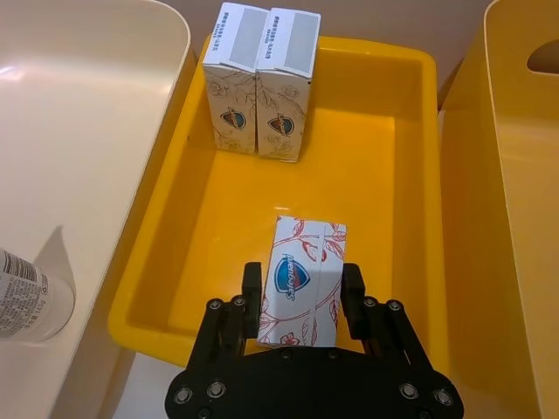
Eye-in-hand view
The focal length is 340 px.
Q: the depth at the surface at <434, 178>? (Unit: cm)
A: 21.9 centimetres
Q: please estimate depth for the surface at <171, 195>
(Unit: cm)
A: 22.1 centimetres
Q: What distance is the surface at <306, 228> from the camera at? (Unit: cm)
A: 17.3 centimetres
